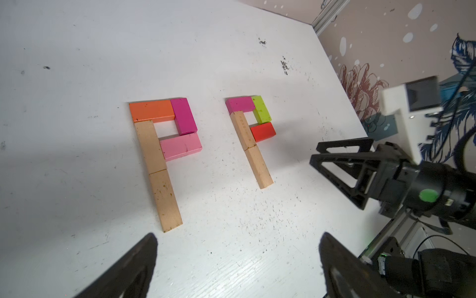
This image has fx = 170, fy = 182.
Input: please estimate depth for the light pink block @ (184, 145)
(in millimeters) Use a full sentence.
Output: Relative to the camera, the light pink block @ (184, 145) sits at a depth of 264 mm.
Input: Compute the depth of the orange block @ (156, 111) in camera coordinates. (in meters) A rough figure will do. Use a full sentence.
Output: The camera sees the orange block @ (156, 111) at a depth of 0.26 m.
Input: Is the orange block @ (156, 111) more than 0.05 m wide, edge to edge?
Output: No
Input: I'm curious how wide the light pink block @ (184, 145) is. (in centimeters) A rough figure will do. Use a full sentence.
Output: The light pink block @ (184, 145) measures 3 cm across.
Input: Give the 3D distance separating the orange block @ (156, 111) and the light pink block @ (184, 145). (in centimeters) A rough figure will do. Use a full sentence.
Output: The light pink block @ (184, 145) lies at a distance from the orange block @ (156, 111) of about 7 cm.
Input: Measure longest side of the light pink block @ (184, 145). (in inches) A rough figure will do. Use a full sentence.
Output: In the real world, the longest dimension of the light pink block @ (184, 145) is about 2 in.
